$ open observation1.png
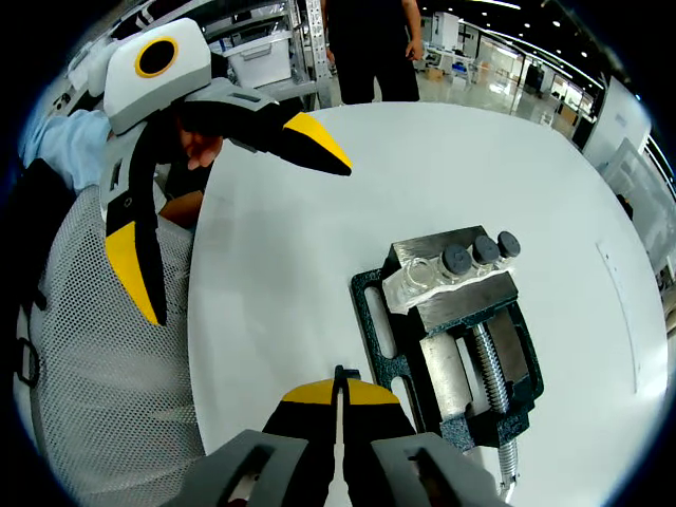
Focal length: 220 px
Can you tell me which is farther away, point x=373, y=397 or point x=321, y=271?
point x=321, y=271
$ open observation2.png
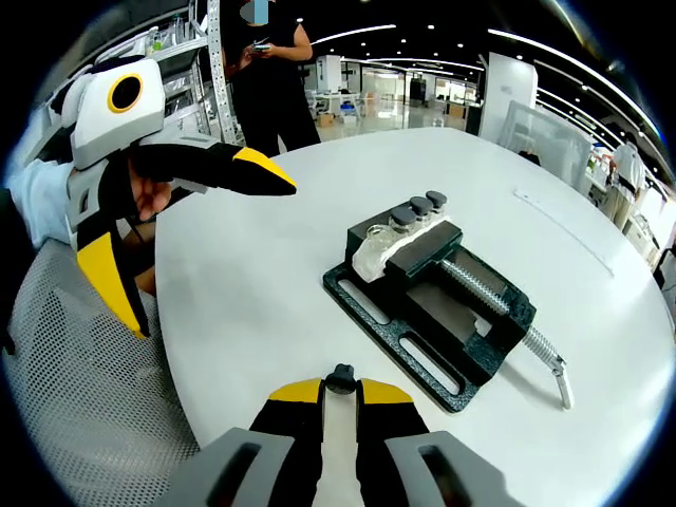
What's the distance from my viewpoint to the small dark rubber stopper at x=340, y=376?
0.116 m
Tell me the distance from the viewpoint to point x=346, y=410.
0.119 m
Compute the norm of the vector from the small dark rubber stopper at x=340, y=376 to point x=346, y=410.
0.028 m
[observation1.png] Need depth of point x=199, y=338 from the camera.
0.162 m
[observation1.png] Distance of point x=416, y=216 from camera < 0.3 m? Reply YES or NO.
YES
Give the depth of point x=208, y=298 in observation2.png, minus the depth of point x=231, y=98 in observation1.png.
0.089 m
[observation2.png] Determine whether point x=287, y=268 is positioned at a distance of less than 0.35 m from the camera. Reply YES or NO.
YES
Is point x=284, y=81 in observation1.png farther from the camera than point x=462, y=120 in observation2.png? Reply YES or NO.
NO
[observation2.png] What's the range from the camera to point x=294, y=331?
0.160 m
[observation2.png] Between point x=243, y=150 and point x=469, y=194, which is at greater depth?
point x=469, y=194
